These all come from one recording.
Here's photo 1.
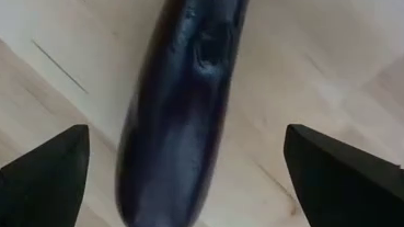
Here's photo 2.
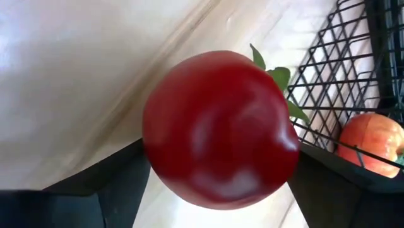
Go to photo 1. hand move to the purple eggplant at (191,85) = left 0 cm, up 1 cm, forward 3 cm
